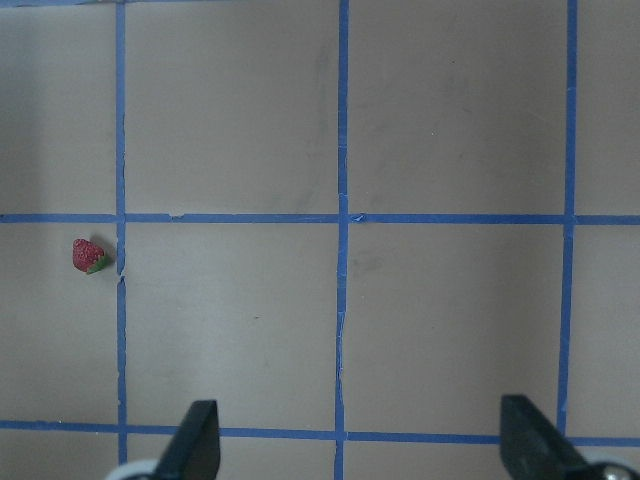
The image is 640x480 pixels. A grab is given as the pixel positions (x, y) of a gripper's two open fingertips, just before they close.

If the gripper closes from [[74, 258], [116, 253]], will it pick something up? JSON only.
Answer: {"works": true}

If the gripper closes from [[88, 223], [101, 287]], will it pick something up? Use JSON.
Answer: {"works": true}

